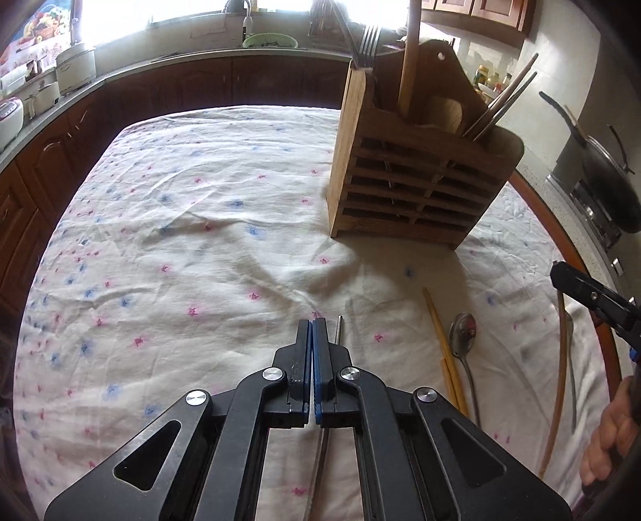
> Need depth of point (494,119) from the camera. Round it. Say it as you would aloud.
Fifteen centimetres
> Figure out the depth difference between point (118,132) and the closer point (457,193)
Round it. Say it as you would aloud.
Seventy-six centimetres
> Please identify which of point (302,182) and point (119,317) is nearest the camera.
Point (119,317)
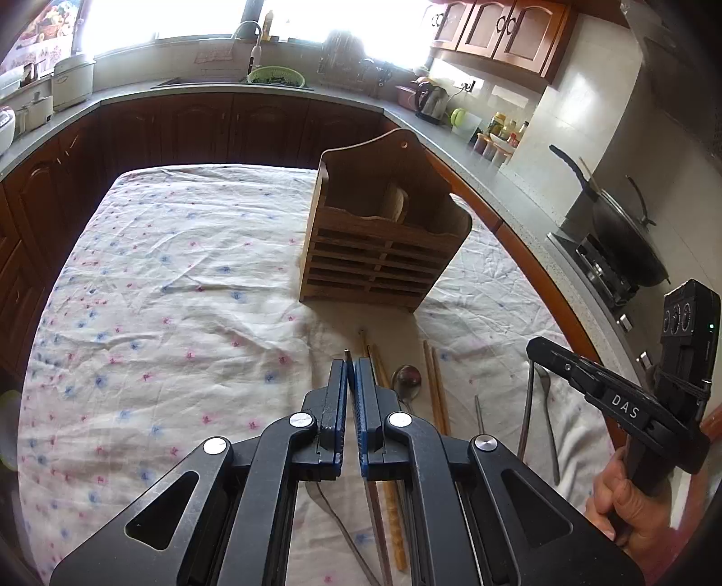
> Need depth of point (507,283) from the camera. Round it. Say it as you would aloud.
Forty-five centimetres
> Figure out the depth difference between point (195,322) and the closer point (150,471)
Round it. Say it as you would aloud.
Ten centimetres
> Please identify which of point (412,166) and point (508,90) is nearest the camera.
Point (412,166)
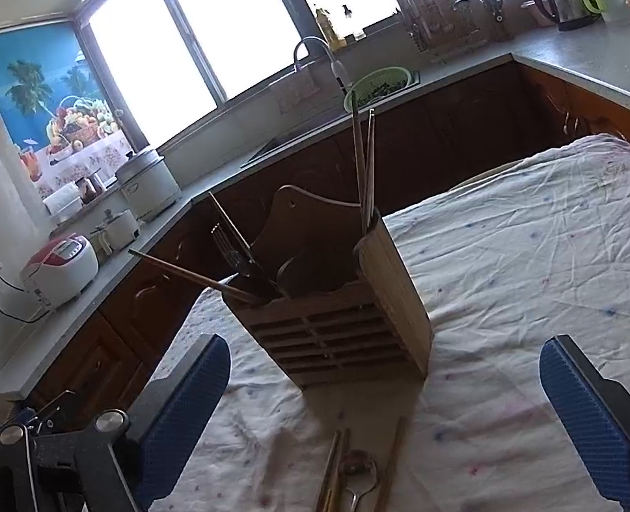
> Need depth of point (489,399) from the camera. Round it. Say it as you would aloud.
Twenty-eight centimetres
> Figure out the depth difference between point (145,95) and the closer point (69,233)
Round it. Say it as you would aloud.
Sixty-three centimetres
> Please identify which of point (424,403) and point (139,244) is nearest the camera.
Point (424,403)
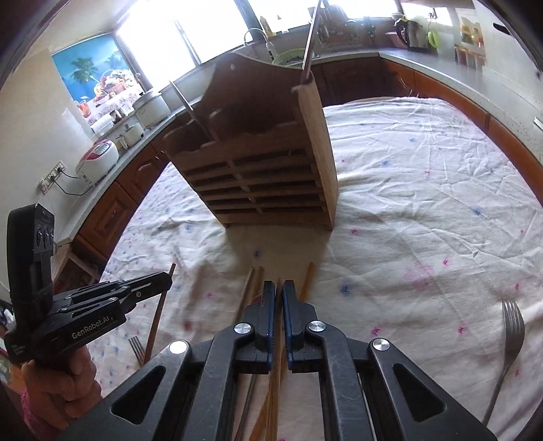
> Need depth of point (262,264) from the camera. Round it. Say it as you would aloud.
Twenty-one centimetres
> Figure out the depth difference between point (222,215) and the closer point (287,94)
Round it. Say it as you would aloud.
Nine centimetres
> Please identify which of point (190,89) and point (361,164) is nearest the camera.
Point (361,164)
